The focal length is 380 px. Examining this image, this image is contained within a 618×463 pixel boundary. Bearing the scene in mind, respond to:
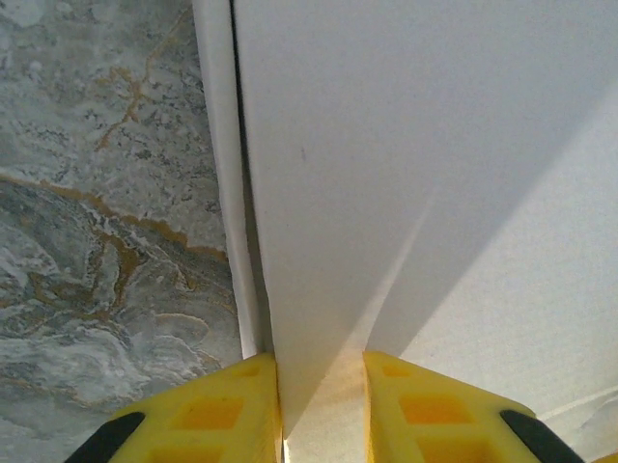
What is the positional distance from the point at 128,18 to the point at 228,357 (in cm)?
9.8

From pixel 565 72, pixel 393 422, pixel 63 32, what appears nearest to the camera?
pixel 393 422

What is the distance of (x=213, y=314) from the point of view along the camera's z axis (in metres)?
0.12

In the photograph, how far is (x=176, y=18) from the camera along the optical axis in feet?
0.30

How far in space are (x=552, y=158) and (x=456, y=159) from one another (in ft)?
0.16

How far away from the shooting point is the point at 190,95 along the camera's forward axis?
0.323 feet

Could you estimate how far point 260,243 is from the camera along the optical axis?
0.357ft

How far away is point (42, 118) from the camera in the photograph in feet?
0.28

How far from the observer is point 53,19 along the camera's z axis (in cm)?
8.3

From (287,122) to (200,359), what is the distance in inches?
3.01

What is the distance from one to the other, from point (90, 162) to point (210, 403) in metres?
0.07

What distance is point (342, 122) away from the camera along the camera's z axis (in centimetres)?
10.8

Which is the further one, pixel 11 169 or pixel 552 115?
pixel 552 115

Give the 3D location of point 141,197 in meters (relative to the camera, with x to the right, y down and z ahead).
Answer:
(-0.045, -0.009, 0.100)

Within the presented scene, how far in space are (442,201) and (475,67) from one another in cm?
4.4

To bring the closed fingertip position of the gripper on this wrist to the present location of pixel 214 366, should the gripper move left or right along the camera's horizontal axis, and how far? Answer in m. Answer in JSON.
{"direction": "left", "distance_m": 0.033}

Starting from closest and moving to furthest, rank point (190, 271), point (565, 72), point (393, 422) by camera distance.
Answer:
point (393, 422)
point (190, 271)
point (565, 72)

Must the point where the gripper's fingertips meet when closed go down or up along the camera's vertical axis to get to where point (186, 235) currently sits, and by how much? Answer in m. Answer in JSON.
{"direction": "up", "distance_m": 0.034}

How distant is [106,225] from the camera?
98mm

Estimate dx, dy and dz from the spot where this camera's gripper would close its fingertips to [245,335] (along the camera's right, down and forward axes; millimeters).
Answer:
(-23, -3, 26)

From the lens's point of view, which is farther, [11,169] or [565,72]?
[565,72]

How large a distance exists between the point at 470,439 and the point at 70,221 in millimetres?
99

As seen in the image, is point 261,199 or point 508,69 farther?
point 508,69

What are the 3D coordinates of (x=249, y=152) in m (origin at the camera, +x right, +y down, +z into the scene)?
(-0.017, -0.021, 0.103)

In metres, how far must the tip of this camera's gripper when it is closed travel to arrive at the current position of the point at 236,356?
0.04

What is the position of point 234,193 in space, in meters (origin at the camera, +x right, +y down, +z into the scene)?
(-0.022, -0.011, 0.106)

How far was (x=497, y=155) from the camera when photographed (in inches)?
5.27
